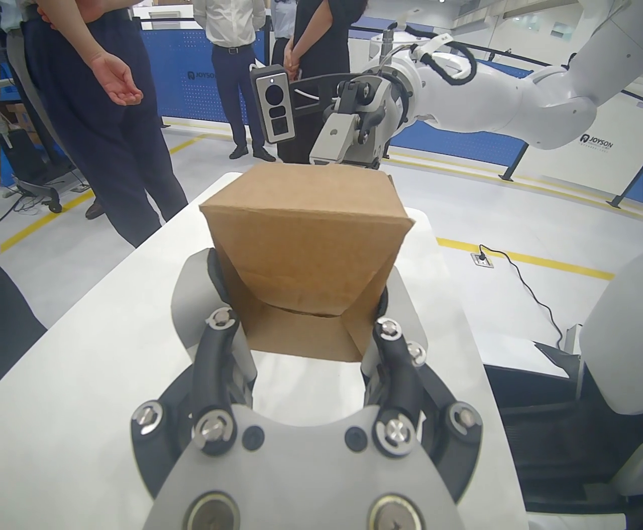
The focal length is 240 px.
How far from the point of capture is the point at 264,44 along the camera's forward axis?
89.91 inches

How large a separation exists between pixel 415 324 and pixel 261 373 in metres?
0.246

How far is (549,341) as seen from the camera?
3.674ft

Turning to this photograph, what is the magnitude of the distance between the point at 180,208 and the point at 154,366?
0.921m

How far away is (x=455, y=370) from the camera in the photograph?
0.331 meters

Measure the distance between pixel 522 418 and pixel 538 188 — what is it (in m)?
3.068

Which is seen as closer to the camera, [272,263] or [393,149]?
[272,263]

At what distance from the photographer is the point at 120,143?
0.728 metres

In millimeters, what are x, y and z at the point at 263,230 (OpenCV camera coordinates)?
(-15, -13, 82)

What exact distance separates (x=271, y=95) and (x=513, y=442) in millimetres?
825

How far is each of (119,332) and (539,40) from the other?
213.97 inches

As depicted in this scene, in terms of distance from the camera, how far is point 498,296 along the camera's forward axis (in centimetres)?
132.2

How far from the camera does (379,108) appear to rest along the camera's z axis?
0.188 metres

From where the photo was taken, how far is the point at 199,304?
9.3cm

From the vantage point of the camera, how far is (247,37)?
4.945 feet

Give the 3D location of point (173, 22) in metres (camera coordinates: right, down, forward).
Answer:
(-1.538, -2.824, 2.503)

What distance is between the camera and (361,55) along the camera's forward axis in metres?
2.175

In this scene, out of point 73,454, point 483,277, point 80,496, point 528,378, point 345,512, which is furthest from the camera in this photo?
point 483,277

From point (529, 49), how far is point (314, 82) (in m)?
5.085

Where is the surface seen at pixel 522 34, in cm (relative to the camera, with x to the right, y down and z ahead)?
(303.1, -330.9, 293.7)

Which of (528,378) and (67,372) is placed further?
(528,378)

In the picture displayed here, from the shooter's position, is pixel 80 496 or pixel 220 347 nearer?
pixel 220 347

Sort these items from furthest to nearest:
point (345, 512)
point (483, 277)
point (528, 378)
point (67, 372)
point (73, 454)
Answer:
point (483, 277) > point (528, 378) > point (67, 372) > point (73, 454) > point (345, 512)
